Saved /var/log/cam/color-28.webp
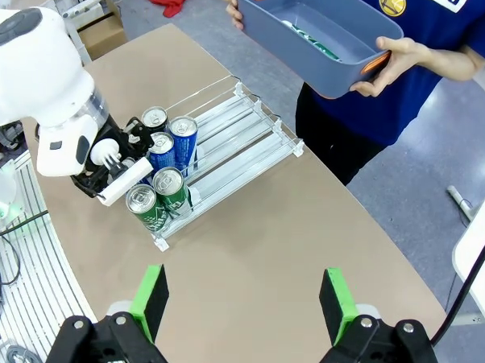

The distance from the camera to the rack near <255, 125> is 26.8 in.
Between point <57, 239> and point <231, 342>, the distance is 21.9 in.
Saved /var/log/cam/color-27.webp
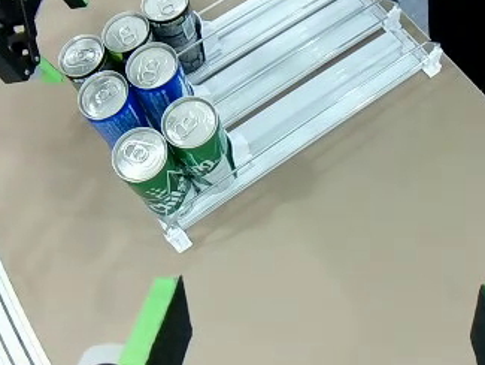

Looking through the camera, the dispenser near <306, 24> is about 25.7 in away.
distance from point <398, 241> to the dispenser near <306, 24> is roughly 11.5 in
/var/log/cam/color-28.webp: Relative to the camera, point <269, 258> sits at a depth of 21.6 in.
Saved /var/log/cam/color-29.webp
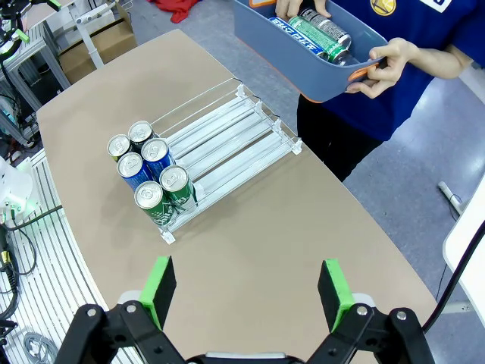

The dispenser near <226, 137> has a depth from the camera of 26.0 in.
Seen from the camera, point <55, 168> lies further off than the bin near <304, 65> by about 9.4 in.
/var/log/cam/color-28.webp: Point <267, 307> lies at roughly 20.0 in from the camera.
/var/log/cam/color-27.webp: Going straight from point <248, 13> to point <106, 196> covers 11.4 in.
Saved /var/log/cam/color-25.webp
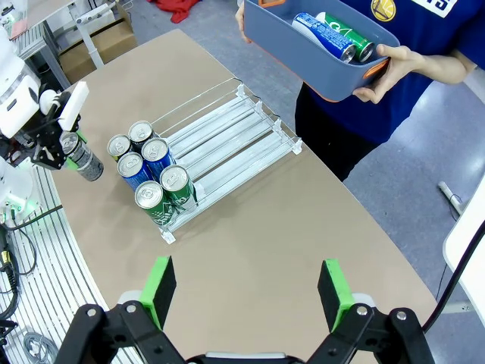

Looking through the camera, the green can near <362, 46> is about 14.7 in away.
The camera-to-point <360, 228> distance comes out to 22.5 in.
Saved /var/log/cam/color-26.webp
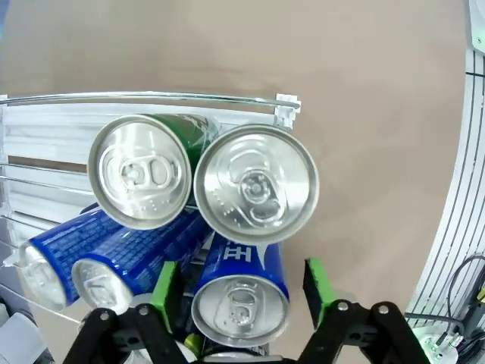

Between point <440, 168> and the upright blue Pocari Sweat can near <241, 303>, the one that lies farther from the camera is point <440, 168>.
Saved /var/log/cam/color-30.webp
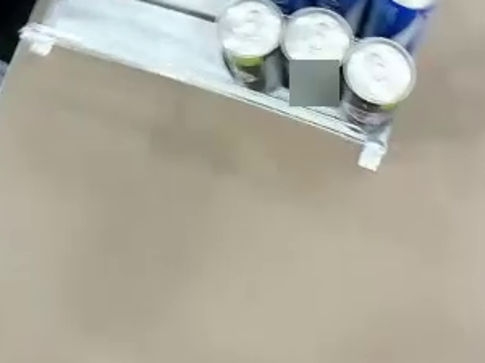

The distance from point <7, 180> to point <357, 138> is 14.2 in.
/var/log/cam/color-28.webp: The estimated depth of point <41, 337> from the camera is 22.2 in.
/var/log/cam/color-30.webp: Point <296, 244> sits 21.4 in from the camera.
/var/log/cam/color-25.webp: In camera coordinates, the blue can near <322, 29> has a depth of 14.9 in.
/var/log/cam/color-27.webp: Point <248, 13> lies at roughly 26.3 in from the camera.
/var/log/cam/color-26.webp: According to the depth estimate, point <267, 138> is 4.3 in from the camera.
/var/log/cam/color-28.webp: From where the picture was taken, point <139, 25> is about 87.0 in away.
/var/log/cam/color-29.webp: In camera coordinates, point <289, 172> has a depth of 24.7 in.
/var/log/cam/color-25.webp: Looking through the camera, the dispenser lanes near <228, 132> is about 26.2 in away.
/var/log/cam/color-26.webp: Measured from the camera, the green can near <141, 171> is 4.6 in away.
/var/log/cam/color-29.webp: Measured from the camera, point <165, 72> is 30.0 in away.
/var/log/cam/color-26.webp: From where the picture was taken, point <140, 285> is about 5.1 in away.
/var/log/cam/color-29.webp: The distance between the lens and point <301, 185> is 24.1 in.
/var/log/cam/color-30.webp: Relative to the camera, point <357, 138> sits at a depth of 21.0 in.
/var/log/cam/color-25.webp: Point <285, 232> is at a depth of 22.4 in.
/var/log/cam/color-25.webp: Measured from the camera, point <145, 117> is 27.3 in away.
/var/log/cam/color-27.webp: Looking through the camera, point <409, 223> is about 21.9 in away.
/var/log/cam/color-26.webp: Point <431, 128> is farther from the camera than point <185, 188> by 4.6 in.
